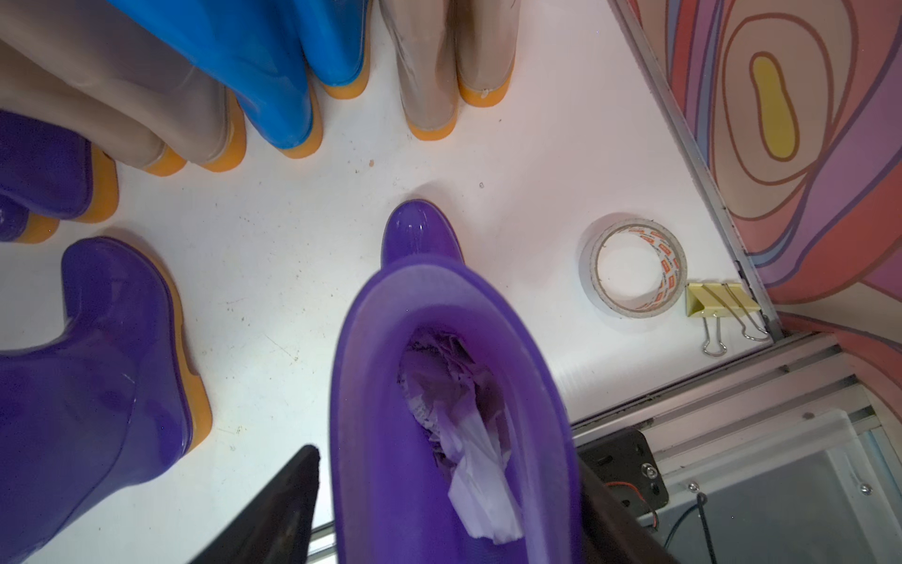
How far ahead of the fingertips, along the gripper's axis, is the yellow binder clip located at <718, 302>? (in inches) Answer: 8.0
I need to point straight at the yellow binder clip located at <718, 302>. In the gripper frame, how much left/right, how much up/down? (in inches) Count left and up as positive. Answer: -10.6, -2.5
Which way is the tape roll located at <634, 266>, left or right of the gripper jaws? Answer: right
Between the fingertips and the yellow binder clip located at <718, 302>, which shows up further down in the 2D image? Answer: the fingertips
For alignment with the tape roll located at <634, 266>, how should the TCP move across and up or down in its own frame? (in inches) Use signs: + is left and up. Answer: -8.1, -1.8
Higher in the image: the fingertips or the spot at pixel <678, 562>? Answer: the fingertips
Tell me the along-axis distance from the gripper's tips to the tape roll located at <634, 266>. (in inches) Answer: 9.5
